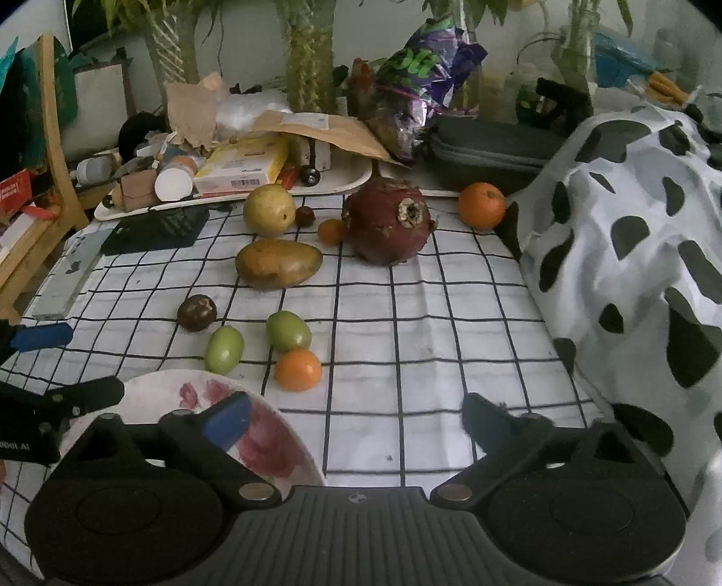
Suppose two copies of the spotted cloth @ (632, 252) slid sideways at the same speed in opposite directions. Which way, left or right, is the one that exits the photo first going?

Right

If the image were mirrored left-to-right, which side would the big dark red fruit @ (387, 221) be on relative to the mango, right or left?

Left

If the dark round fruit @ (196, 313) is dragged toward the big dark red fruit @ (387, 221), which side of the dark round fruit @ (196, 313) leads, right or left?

Right

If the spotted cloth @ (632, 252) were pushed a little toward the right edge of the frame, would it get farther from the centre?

Yes

